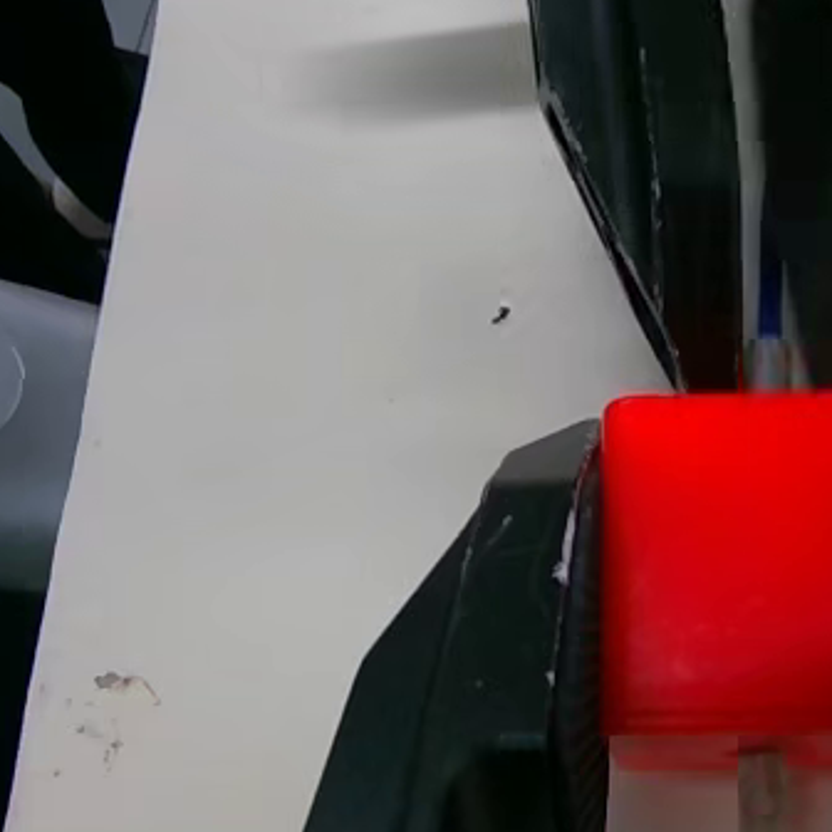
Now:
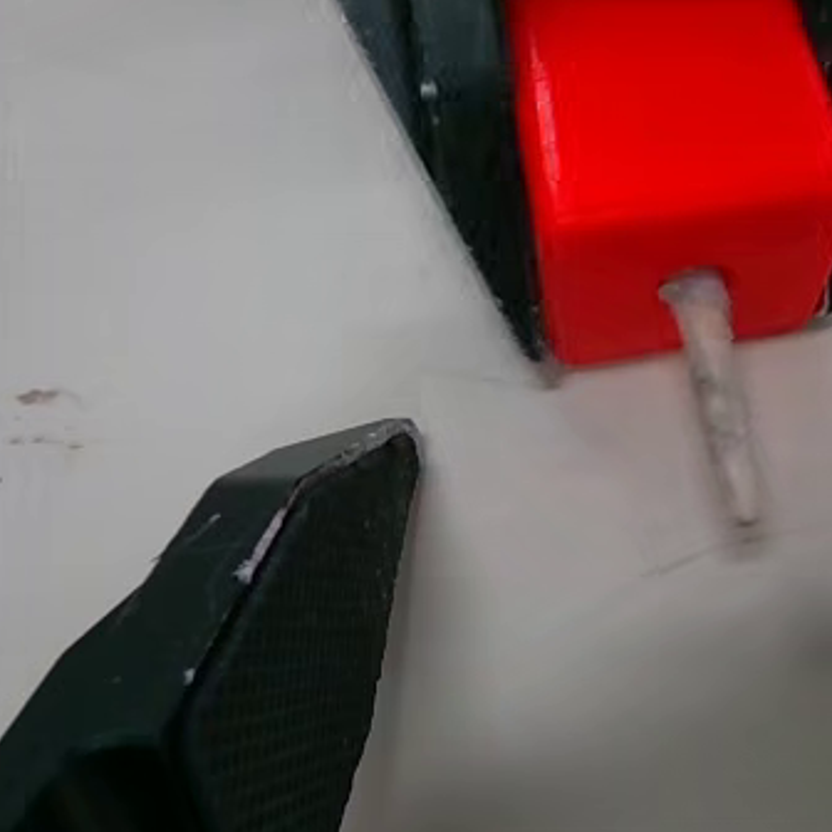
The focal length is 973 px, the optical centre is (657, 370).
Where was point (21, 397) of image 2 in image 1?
[97, 679]
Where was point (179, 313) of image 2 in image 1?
[267, 607]
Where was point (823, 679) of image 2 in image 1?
out of view
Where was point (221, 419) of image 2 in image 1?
[290, 741]
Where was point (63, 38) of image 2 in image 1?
[206, 281]
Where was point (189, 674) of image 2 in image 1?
on the gripper
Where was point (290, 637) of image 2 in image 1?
on the gripper
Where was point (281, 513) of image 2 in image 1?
on the gripper
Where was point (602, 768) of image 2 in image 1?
out of view
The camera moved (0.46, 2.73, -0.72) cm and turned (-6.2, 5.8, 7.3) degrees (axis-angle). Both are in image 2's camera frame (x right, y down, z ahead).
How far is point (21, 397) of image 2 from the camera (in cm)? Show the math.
Match in image 1: (97, 679)
Lens distortion: too large to triangulate
Depth ≈ 10.7 cm
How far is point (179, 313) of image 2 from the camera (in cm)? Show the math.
Match in image 1: (267, 607)
Lens distortion: small
With the camera's turn undone = (267, 607) rotated by (6.2, -5.8, -7.3) degrees = (187, 561)
Shift in y = 561 − 313 = 248 px
Pixels from centre = 561 − 370 = 191 px
Depth = (focal length × move down − pixels from centre × move ahead) ÷ shift = (973 × 2.73 − 191 × (-0.72)) ÷ 248 = (2656.29 − (-137.52)) ÷ 248 = 2793.81 ÷ 248 = 11.3 cm
